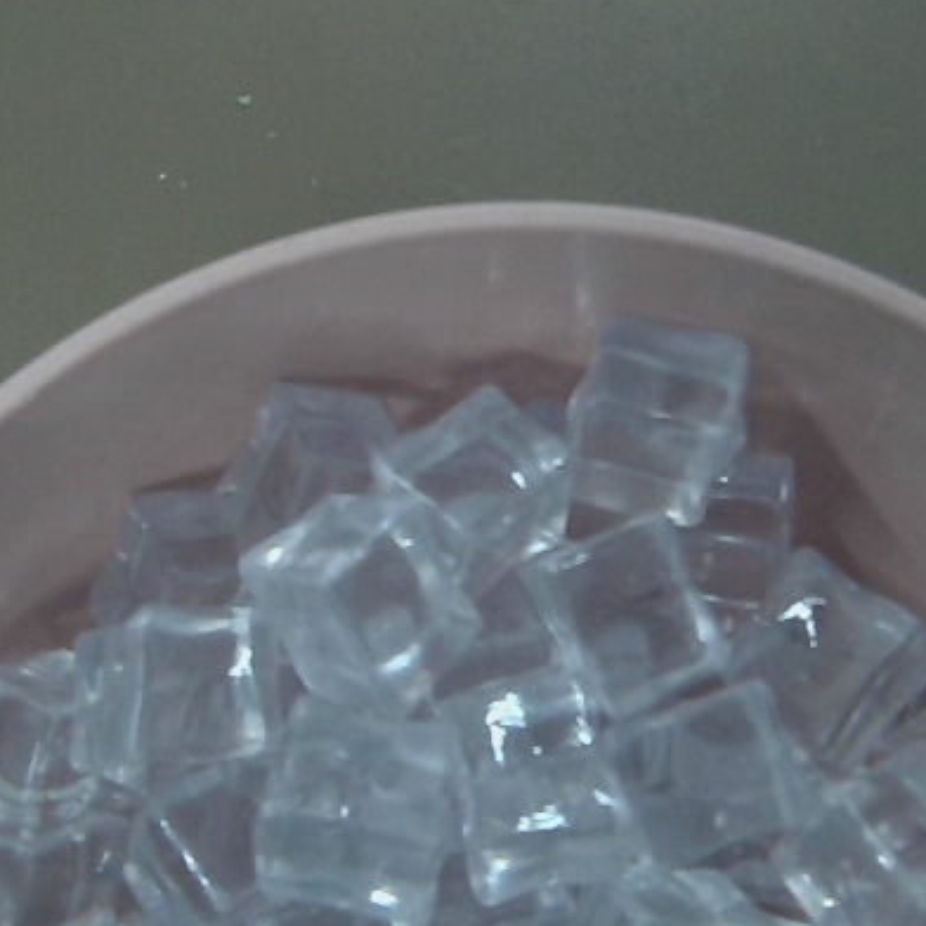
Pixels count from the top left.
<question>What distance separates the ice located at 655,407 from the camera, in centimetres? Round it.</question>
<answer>roughly 15 centimetres</answer>
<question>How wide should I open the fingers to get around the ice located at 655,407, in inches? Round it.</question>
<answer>roughly 1 inch</answer>
